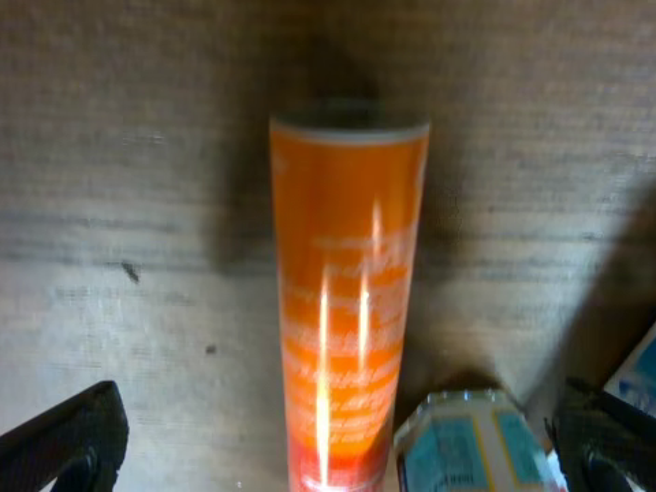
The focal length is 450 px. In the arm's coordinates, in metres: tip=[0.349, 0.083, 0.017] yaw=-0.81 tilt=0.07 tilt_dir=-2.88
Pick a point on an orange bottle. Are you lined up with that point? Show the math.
Orange bottle: at (349, 151)
Where the gripper would land: (339, 404)
Gap right in the image ≈ 0.001 m
Gap up in the image ≈ 0.055 m
Image right, in the arm's axes = (cos(yaw), sin(yaw)) = (cos(-0.81), sin(-0.81)) = (0.689, -0.724)
Image up, in the arm's axes = (-sin(yaw), cos(yaw)) = (0.724, 0.689)
Move = gap right × image right + gap up × image up = 0.001 × (0.689, -0.724) + 0.055 × (0.724, 0.689) = (0.041, 0.037) m
Target = tip + move = (0.349, 0.083) + (0.041, 0.037) = (0.390, 0.120) m
Distance to move = √(0.041² + 0.037²) = 0.055 m
Lined up (within 0.02 m)? 0.055 ≥ 0.02, so no
